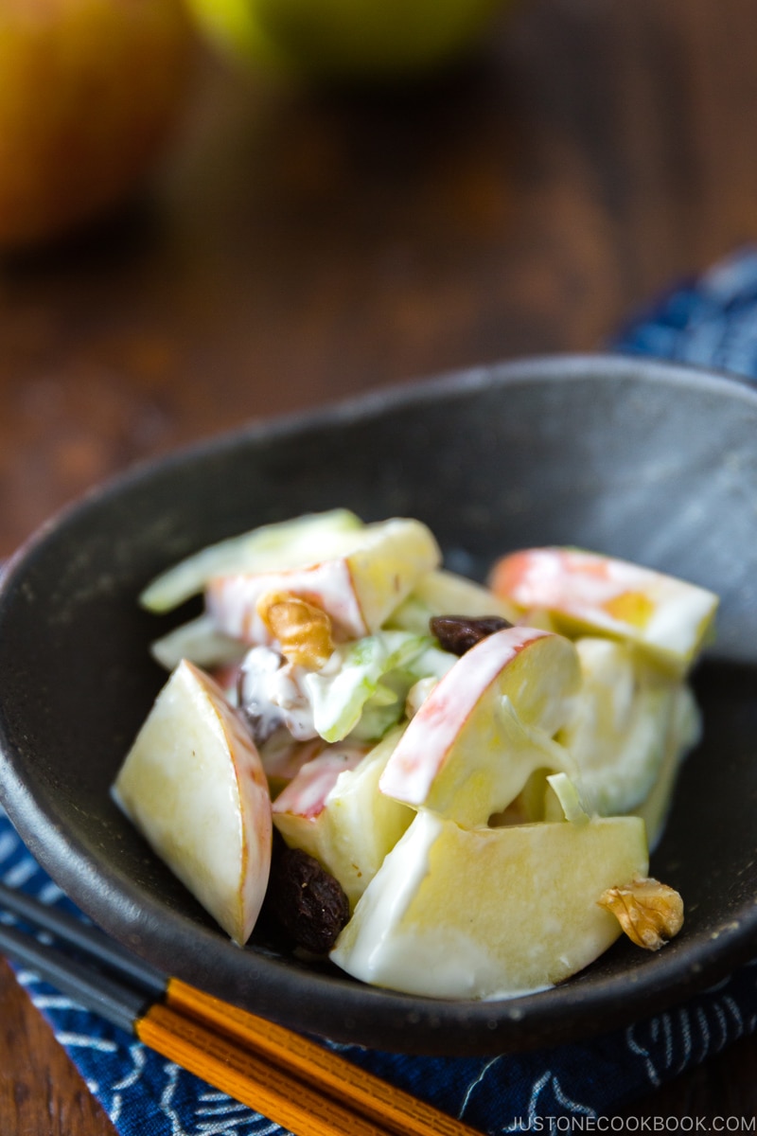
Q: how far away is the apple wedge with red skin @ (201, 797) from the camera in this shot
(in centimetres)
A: ~28.0 centimeters
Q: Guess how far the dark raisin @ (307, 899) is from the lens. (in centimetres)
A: ~27.2 centimeters
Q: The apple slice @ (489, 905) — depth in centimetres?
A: ~26.3 centimeters
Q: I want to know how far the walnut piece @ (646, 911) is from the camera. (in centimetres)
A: ~26.8 centimeters
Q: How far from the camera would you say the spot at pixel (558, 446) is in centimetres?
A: ~35.7 centimeters
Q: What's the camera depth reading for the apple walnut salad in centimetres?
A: ~26.6 centimeters
